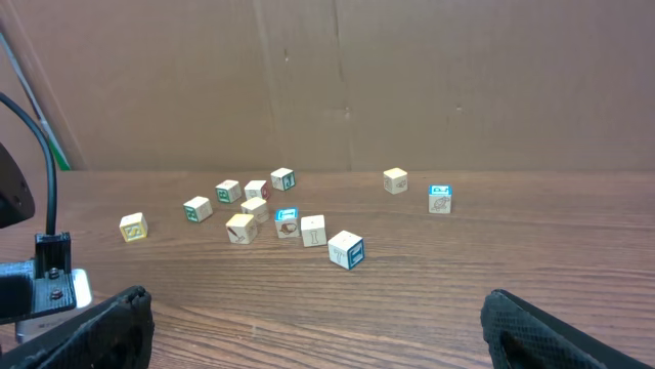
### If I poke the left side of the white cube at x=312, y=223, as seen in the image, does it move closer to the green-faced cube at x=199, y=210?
No.

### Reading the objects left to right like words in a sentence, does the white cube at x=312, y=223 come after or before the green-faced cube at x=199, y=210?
After.

